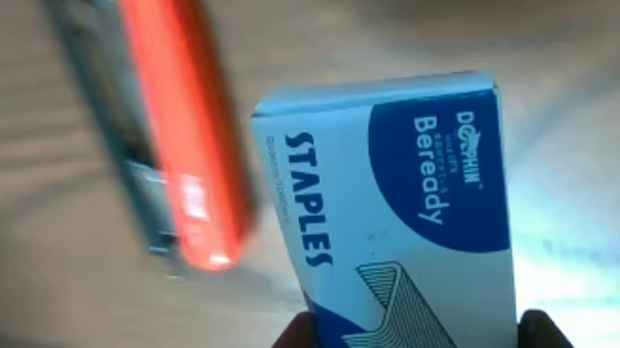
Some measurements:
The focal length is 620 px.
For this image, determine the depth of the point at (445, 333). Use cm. Looks like 8.0 cm.
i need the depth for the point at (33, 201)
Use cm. Roughly 23.2 cm.
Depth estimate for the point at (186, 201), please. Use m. Roughly 0.190 m.
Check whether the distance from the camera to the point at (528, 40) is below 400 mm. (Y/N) Y.
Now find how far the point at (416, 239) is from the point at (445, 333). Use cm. That's roughly 1.4 cm.
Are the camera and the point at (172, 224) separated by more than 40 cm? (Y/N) N.
